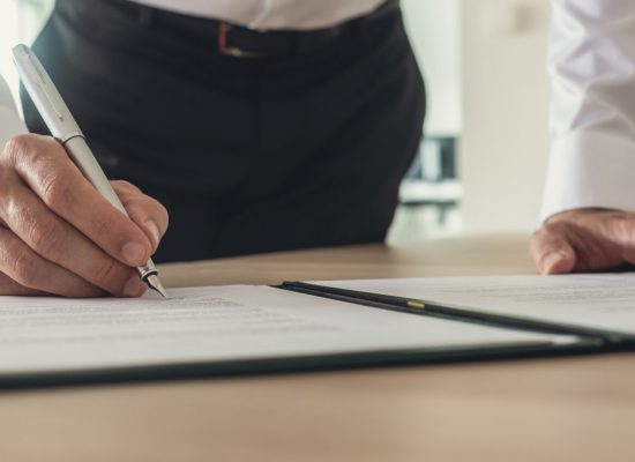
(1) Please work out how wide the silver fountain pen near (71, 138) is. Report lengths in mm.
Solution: 11 mm.
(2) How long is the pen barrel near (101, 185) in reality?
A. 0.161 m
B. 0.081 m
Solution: B. 0.081 m
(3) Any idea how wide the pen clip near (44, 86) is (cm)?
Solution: 0.4 cm.
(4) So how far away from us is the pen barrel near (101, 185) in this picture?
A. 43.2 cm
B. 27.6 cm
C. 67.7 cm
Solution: C. 67.7 cm
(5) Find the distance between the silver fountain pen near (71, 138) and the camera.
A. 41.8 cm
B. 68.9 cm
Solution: B. 68.9 cm
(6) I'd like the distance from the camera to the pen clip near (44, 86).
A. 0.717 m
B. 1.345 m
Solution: A. 0.717 m
